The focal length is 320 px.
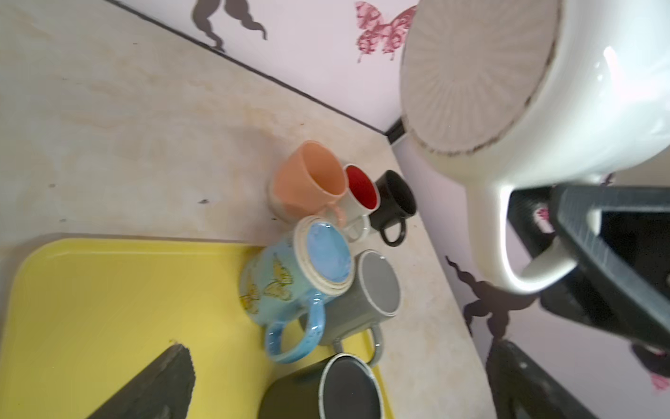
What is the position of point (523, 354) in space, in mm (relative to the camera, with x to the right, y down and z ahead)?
(52, 37, 90)

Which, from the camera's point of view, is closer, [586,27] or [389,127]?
[586,27]

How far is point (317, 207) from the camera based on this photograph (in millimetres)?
443

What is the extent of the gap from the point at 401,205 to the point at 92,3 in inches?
21.35

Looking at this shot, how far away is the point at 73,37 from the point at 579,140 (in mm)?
514

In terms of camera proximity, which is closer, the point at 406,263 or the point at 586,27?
the point at 586,27

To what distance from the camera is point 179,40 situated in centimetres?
50.0

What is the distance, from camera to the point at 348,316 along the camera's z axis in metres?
0.371

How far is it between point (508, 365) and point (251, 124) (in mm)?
511

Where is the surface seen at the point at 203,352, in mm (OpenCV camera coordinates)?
(-129, 129, 323)

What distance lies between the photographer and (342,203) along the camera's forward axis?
498mm

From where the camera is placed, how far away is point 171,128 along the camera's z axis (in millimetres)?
415

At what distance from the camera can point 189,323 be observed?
1.064 feet

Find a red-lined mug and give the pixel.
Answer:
(360, 187)

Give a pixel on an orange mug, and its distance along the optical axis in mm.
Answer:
[310,183], 415 mm

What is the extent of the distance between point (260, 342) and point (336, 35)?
573 millimetres

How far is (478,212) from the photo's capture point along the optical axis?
0.375 feet

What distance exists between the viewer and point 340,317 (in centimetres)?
37.8

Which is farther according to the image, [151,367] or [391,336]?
[391,336]
